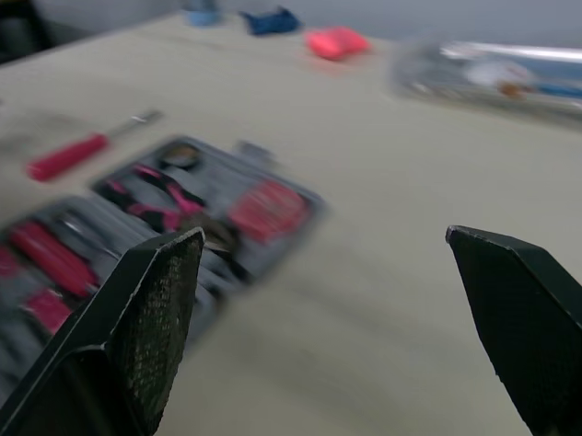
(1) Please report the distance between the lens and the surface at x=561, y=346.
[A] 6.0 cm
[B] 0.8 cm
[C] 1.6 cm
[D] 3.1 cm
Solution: [A] 6.0 cm
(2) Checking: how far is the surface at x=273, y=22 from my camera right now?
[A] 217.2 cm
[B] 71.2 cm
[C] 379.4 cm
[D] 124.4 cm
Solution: [B] 71.2 cm
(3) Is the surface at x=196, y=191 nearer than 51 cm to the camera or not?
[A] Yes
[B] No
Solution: [A] Yes
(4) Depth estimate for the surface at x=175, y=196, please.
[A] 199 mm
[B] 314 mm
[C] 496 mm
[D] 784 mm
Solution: [B] 314 mm
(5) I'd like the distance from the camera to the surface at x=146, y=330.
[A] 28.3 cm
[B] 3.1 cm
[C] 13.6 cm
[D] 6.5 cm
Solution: [D] 6.5 cm
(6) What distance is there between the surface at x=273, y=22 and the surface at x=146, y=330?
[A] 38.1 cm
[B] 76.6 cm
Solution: [B] 76.6 cm
